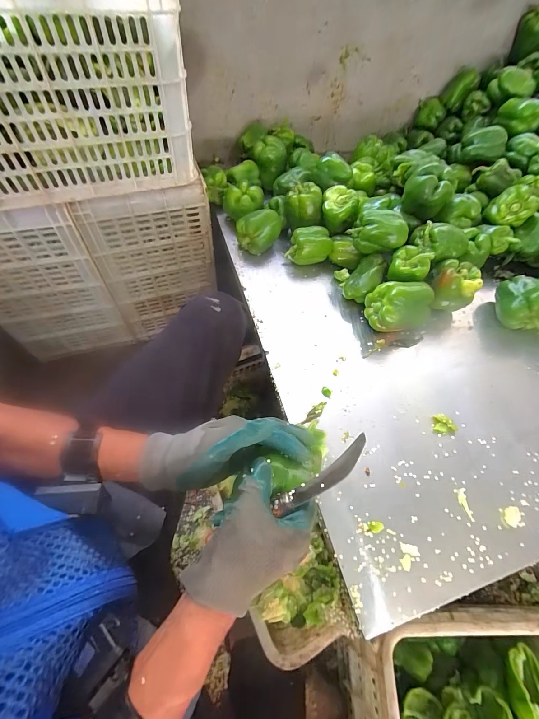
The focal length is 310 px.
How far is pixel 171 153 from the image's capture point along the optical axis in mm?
596

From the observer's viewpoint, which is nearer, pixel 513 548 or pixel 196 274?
pixel 513 548

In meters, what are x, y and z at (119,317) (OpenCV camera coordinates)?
(-0.433, -0.120, 0.882)

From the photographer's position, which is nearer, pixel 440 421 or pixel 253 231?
pixel 440 421

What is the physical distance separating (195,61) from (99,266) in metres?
0.55

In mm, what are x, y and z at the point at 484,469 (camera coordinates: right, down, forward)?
(347, 176, 493)

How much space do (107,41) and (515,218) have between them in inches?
33.57

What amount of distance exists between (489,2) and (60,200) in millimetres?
1239

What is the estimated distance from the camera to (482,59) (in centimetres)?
98.9

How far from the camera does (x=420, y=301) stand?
611 millimetres

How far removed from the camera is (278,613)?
0.45 meters

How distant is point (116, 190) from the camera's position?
2.011 ft

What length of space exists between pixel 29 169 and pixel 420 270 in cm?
73.9

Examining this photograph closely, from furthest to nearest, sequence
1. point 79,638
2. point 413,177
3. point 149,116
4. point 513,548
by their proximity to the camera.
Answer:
1. point 413,177
2. point 149,116
3. point 513,548
4. point 79,638

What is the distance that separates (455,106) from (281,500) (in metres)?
1.28

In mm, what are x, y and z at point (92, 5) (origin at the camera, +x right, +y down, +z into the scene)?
(-241, -484, 418)

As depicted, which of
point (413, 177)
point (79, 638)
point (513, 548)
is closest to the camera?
point (79, 638)

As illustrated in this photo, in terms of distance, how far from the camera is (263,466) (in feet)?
1.13

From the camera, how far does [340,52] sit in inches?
33.47

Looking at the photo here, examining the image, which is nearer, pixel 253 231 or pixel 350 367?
pixel 350 367

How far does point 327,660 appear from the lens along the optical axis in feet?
2.08

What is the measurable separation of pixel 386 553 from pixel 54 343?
0.95 m

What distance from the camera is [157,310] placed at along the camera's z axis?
0.91 meters
